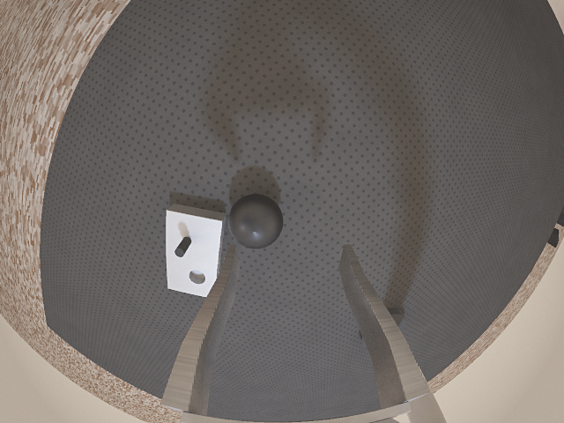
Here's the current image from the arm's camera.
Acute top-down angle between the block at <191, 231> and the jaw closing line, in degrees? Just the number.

78

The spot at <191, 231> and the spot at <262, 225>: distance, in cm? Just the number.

8.7

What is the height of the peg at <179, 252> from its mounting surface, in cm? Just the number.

2.8

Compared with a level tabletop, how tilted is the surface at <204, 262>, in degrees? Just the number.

0

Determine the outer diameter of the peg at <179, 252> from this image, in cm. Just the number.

1.1

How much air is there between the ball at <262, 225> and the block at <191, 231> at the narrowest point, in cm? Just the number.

0.7

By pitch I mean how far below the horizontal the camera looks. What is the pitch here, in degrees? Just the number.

70

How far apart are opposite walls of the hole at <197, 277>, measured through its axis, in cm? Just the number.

2.2

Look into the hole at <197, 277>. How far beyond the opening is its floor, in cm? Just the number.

1.2

